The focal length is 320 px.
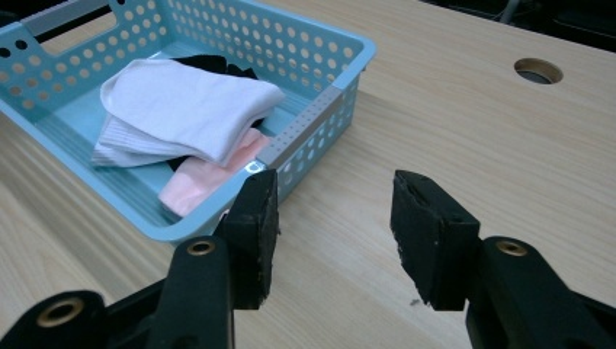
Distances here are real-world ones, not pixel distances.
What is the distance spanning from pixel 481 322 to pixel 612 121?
1.171 ft

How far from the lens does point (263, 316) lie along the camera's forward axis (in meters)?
0.206

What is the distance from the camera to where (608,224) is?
238 mm

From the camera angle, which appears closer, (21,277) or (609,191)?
(21,277)

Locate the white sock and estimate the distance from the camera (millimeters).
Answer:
(180,102), 268 millimeters

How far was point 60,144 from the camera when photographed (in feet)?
0.989

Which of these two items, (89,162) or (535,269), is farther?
(89,162)

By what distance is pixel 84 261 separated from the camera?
0.765ft

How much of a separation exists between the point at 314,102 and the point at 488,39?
317 mm

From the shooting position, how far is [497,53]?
376 mm

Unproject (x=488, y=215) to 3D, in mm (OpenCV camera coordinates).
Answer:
(142, 33, 245)

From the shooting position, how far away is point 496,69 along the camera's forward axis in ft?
1.171

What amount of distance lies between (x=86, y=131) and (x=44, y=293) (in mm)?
159

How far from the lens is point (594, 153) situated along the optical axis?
28.0 centimetres

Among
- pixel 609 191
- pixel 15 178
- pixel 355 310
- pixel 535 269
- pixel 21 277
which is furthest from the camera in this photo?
pixel 15 178

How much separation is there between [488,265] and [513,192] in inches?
9.26

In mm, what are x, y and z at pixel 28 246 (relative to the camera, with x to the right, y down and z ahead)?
(-216, 56, 242)

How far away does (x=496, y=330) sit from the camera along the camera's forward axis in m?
0.064
